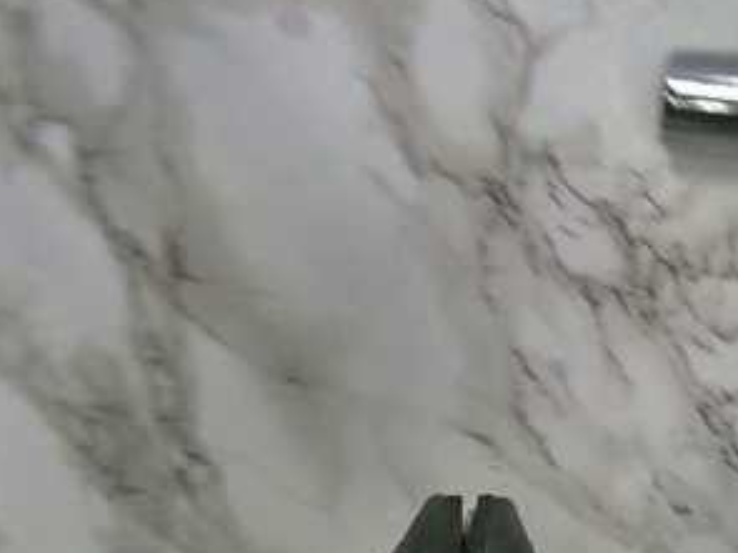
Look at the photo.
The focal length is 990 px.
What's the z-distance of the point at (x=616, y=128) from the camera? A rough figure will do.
23 cm
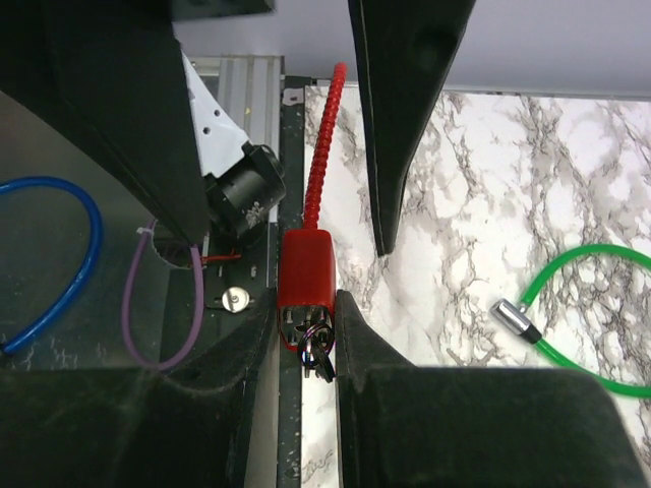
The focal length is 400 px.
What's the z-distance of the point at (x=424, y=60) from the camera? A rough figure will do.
8 cm
